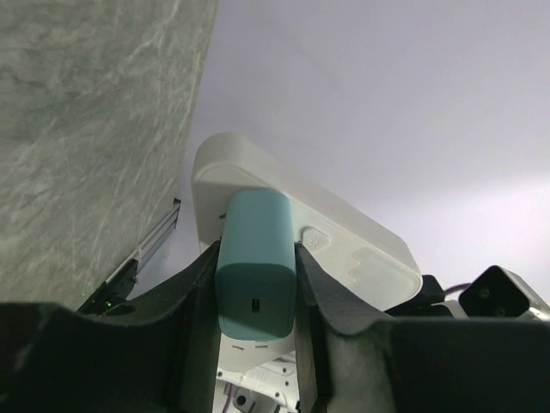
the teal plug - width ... 25 millimeters
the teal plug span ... 59 millimeters
